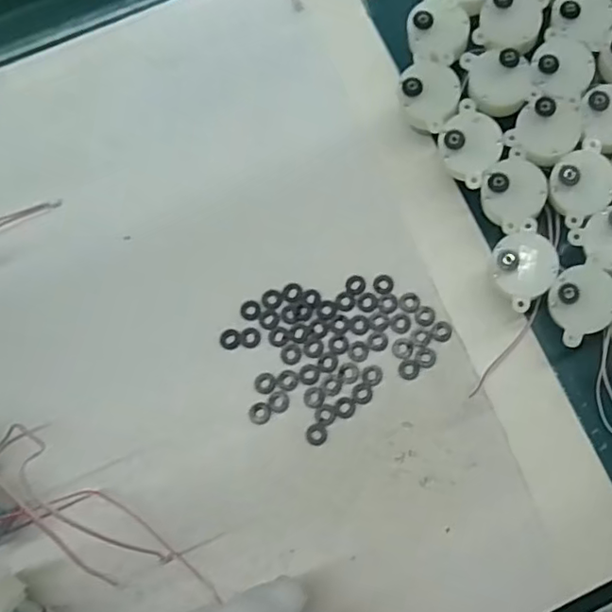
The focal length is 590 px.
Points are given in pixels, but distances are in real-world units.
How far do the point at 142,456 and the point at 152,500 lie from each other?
22mm

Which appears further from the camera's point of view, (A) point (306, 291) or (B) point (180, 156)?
(B) point (180, 156)

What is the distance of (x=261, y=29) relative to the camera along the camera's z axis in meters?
0.35

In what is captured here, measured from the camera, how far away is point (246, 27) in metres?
0.35

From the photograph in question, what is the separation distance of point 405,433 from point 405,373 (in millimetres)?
29

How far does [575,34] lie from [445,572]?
0.28 m

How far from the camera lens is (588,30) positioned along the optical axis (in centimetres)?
28.2

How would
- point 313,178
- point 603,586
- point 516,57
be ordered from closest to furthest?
1. point 603,586
2. point 516,57
3. point 313,178

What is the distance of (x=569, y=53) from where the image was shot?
0.28 m

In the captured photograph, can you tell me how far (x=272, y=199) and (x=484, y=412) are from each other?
15.9 centimetres

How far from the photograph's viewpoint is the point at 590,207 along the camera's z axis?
26.5 cm

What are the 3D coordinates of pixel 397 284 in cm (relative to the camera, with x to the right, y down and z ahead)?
(4.9, -1.1, 30.1)

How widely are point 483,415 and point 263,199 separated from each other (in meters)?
0.16

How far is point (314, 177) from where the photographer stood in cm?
32.4

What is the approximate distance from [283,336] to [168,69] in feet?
0.54

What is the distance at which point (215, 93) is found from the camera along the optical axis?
13.56 inches

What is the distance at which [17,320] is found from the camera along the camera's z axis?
34.0 centimetres

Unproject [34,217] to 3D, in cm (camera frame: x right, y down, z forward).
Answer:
(-13.7, -4.6, 34.7)

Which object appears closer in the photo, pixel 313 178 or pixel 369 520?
pixel 369 520

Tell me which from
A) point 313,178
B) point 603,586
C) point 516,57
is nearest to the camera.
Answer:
point 603,586

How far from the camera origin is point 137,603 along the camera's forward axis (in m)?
0.29

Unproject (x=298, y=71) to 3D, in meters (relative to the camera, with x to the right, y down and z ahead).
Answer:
(-0.001, -0.131, 0.339)
